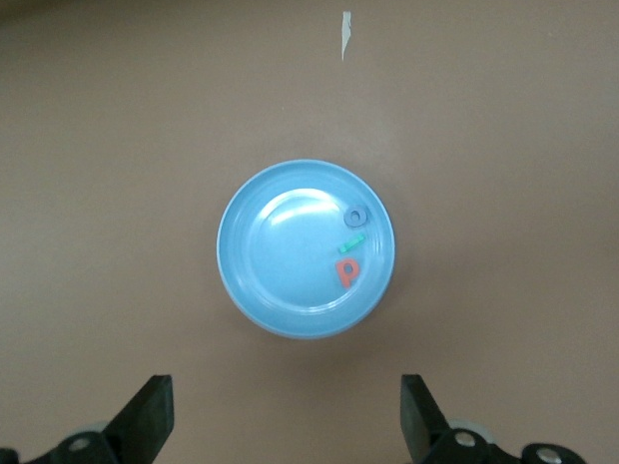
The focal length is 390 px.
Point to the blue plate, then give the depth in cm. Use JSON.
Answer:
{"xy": [270, 262], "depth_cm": 45.0}

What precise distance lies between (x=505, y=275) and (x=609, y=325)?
132mm

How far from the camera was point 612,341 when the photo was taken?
0.44 m

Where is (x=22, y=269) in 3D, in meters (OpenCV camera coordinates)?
(-0.350, 0.046, 0.470)

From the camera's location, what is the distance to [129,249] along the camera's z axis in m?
0.46

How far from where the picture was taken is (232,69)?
17.76 inches

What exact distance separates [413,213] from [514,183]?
11.9 centimetres

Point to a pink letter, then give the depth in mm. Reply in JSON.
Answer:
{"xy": [345, 271], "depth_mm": 446}

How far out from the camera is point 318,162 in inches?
16.61

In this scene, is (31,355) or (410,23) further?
(31,355)

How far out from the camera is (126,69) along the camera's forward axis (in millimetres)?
457

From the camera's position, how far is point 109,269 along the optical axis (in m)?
0.47

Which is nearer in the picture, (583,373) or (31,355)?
(583,373)

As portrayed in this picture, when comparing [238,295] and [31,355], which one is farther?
[31,355]

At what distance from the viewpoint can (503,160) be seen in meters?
0.44

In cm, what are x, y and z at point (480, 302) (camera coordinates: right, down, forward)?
(19.8, 8.2, 44.3)

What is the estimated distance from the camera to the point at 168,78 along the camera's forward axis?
455 millimetres

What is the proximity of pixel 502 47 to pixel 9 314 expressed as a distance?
66.5cm

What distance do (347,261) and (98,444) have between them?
357 mm
